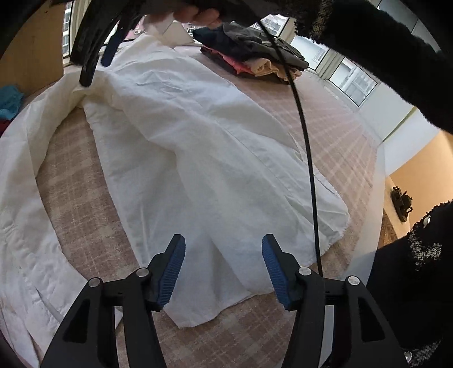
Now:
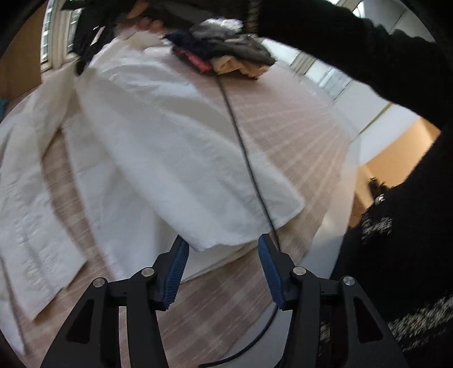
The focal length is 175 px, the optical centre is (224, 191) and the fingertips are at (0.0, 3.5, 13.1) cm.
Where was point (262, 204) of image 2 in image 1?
[315, 218]
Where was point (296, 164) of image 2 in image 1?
[336, 174]
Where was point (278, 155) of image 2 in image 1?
[321, 165]
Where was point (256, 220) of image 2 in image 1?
[309, 236]
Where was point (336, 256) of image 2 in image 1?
[369, 273]
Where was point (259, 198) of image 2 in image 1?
[314, 211]
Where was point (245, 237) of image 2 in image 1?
[301, 258]
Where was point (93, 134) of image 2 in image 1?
[129, 132]
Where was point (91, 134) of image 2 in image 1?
[126, 132]
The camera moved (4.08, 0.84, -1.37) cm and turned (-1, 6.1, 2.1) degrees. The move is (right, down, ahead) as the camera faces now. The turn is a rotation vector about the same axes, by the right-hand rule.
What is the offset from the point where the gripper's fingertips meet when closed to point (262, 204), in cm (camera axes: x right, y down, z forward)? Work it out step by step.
In image 1: (315, 218)
Lens distortion: too large to triangulate
Estimated depth: about 20.7 cm
Right of the camera = (x - centre x) * depth / focal length = (262 - 224) * 20.7 / 175 = 4.5 cm
Down from the camera = (y - centre y) * depth / focal length = (204 - 191) * 20.7 / 175 = 1.5 cm
Offset = (right, down, depth) - fingertips = (4.5, 1.5, 20.7) - (0.0, 3.5, 13.1) = (4.5, -2.0, 7.6) cm
Would closing now pinch that exact spot? no
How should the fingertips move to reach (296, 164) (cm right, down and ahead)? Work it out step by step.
In image 1: (336, 174)
Lens distortion: too large to triangulate
Estimated depth: about 30.8 cm
Right of the camera: about 13.6 cm
Down from the camera: about -5.2 cm
Offset = (right, down, depth) - fingertips = (13.6, -5.2, 30.8) - (0.0, 3.5, 13.1) = (13.6, -8.7, 17.7) cm
Would closing now pinch that exact spot? no
